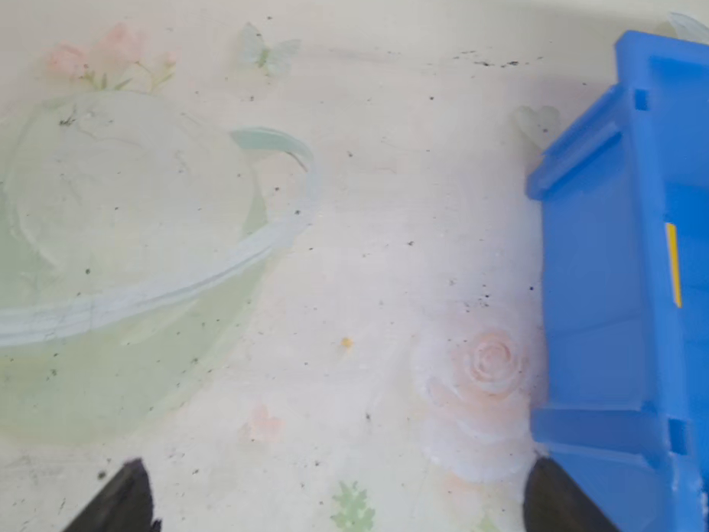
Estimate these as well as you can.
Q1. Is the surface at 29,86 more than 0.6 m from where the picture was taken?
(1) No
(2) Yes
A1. 1

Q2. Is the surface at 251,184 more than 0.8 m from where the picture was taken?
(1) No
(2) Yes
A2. 1

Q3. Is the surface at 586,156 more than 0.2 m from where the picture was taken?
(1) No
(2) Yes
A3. 2

